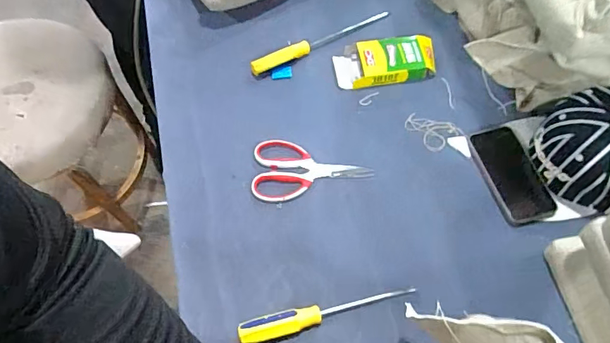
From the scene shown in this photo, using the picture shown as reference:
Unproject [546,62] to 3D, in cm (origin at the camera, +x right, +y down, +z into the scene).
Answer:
(38.7, -17.4, 70.9)

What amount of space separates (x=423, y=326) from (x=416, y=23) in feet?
1.843

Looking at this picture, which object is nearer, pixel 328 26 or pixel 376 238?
pixel 376 238

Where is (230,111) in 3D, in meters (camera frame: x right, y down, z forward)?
(-0.134, -0.108, 0.800)

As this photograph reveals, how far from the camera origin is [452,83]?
30.87 inches

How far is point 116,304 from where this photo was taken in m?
0.350

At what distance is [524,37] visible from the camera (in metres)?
0.671

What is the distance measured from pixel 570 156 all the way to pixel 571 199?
0.075 m

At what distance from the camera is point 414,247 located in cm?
66.0

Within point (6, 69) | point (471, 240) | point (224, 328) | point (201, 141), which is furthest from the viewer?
point (6, 69)

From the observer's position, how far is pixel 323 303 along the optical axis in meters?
0.622

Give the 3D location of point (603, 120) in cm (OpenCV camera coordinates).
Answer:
(41.1, -7.0, 61.1)

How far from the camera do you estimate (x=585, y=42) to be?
18.71 inches

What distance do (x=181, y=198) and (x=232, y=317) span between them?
21.5 cm

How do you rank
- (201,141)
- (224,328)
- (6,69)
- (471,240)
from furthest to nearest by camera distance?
(6,69)
(201,141)
(471,240)
(224,328)

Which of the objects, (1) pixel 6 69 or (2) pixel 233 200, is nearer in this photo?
(2) pixel 233 200

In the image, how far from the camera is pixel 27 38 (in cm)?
109.0

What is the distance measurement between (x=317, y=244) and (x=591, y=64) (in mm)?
486

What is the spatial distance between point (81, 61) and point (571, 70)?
3.386 ft

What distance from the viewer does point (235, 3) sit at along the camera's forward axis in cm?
84.5

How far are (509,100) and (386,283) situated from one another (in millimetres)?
376

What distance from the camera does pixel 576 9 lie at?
18.70 inches
